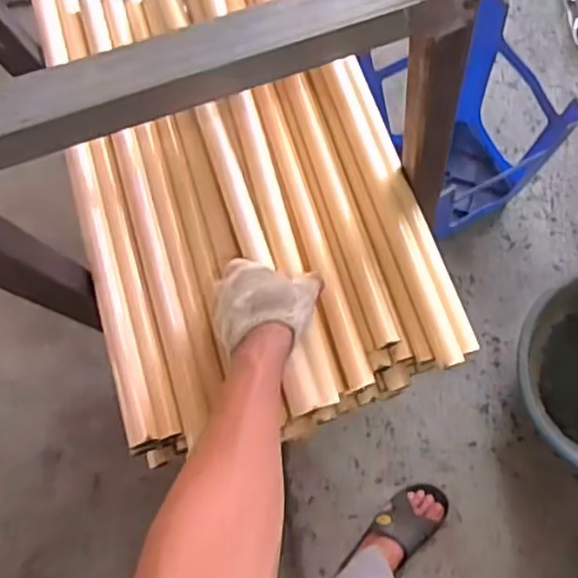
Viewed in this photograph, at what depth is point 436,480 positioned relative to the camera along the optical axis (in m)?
1.366

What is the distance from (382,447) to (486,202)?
56.5 centimetres

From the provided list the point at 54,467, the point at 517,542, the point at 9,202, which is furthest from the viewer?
the point at 9,202

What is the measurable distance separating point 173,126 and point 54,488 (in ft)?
3.002

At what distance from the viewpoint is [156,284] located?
753 millimetres

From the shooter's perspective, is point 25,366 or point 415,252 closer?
point 415,252

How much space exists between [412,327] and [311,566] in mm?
786

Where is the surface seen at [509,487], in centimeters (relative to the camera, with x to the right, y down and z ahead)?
(44.6, 38.7, 133.8)

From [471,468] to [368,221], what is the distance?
2.630 feet

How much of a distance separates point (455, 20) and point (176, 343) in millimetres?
449

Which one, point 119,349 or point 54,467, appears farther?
point 54,467

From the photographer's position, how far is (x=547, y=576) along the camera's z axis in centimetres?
130.4

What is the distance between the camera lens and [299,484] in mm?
1360

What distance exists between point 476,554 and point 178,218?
3.090 feet

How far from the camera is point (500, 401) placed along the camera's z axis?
4.450 feet

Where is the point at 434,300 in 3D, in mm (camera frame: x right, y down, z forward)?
(158, 11, 699)

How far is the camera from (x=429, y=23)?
43.1 centimetres

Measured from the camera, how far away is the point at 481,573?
1321mm

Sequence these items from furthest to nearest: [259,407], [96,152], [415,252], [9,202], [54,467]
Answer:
[9,202], [54,467], [96,152], [415,252], [259,407]

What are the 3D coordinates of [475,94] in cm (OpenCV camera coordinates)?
(41.2, -43.0, 135.5)

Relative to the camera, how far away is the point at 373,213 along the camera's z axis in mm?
743

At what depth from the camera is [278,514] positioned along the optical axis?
18.70 inches

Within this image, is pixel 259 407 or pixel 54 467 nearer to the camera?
pixel 259 407
